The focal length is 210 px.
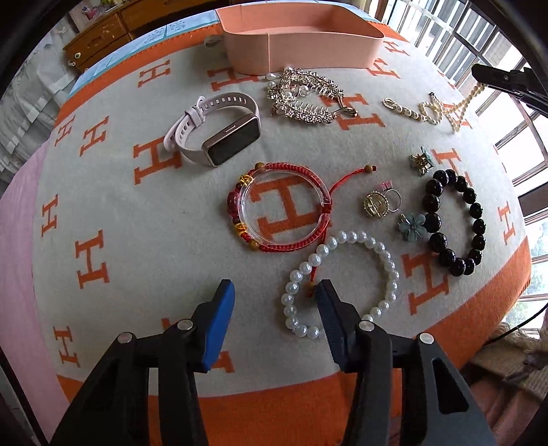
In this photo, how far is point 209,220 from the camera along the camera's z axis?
0.442 ft

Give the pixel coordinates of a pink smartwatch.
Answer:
(219, 127)

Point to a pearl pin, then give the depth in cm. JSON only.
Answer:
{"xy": [403, 110], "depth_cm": 15.0}

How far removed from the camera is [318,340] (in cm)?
11.8

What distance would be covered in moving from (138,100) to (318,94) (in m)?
0.193

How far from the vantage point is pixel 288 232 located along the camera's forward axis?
0.434 feet

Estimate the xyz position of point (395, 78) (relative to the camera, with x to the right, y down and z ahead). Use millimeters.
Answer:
(145, -183, 168)

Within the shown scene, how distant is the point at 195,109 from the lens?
13.6cm

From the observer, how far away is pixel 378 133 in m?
0.149

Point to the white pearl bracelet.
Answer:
[342, 281]

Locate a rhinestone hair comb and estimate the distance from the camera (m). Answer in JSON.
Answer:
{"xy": [304, 96], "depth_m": 0.157}

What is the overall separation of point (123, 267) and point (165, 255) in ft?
0.134

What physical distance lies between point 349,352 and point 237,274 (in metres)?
0.083

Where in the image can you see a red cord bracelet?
(284, 209)

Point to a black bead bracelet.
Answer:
[455, 223]

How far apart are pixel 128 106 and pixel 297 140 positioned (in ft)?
0.643

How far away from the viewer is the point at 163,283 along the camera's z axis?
126mm

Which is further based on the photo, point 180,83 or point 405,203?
point 180,83

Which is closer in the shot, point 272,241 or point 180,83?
point 272,241

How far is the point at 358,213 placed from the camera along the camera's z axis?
134 mm

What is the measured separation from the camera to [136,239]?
0.435 ft

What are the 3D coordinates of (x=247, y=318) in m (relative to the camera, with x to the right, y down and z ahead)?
(-0.016, 0.053, 0.122)

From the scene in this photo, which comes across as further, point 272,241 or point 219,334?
point 272,241
